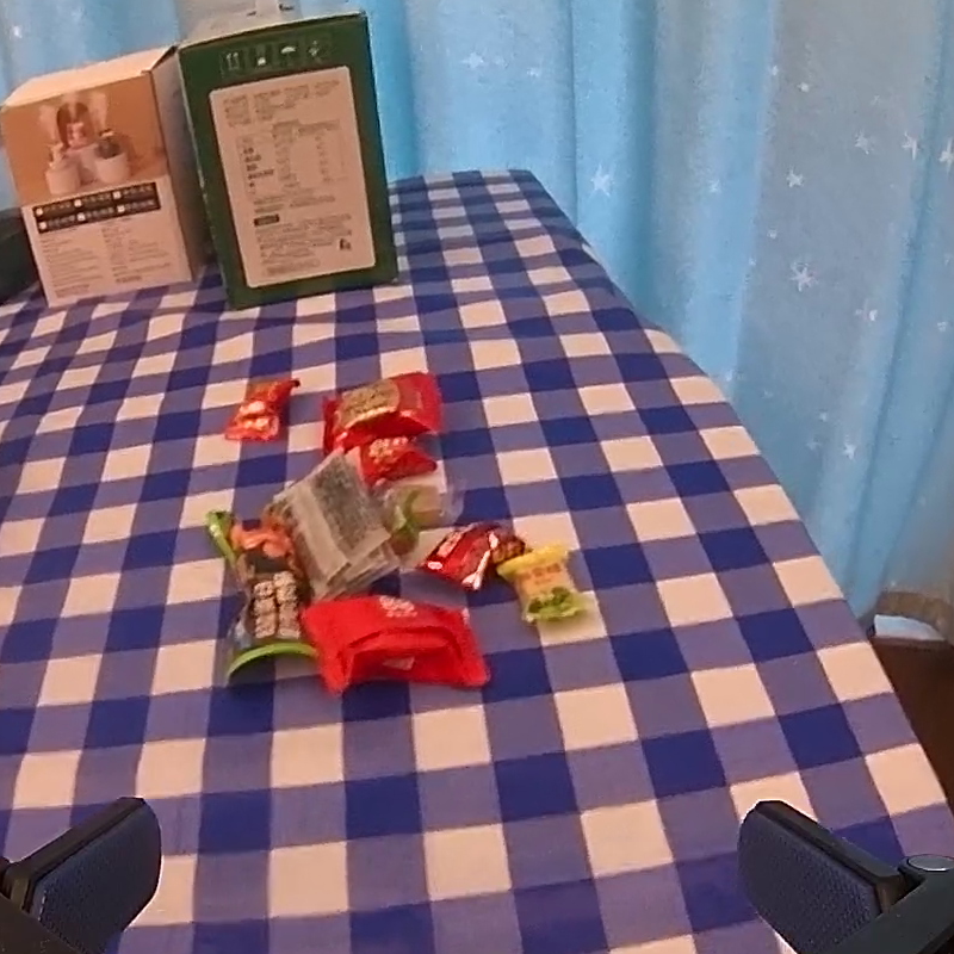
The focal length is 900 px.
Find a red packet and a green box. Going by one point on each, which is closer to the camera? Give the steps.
Red packet: at (394, 406), depth ≈ 45.6 cm
Green box: at (282, 99), depth ≈ 51.3 cm
Comparison: 45.6 < 51.3
Closer to the camera: red packet
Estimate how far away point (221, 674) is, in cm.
37.1
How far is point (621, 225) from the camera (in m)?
0.898
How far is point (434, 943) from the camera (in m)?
0.278
